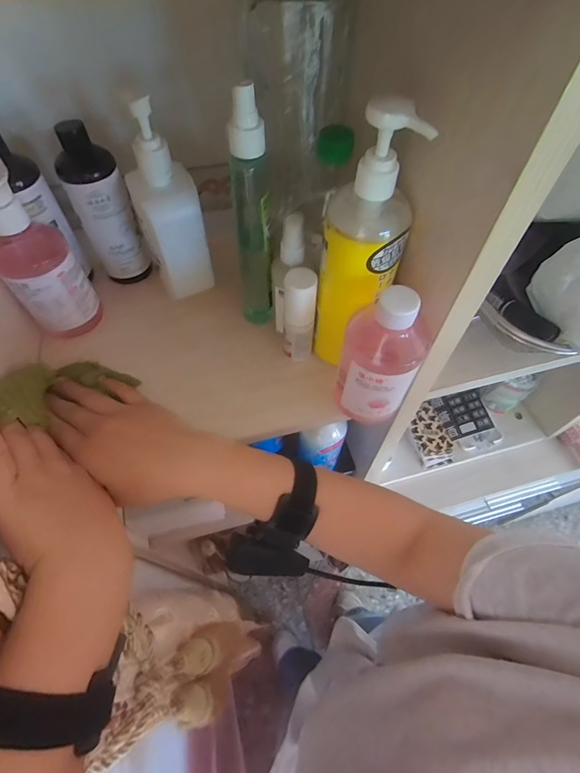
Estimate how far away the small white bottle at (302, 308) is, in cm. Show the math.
Edge pixels: (301, 266), (299, 361)
Real span: about 9.1 cm
Span in pixels = sqrt((301 - 299)^2 + (361 - 266)^2) = 95 px
Focal length: about 380 px
Distance from the camera = focal length * real span / span in pixels = 380 * 9.1 / 95 = 36.4 cm
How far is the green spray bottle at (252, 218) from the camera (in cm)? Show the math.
Edge pixels: (241, 83), (261, 324)
Real span: about 22.1 cm
Span in pixels = sqrt((261 - 241)^2 + (324 - 83)^2) = 242 px
Distance from the camera = focal length * real span / span in pixels = 380 * 22.1 / 242 = 34.7 cm
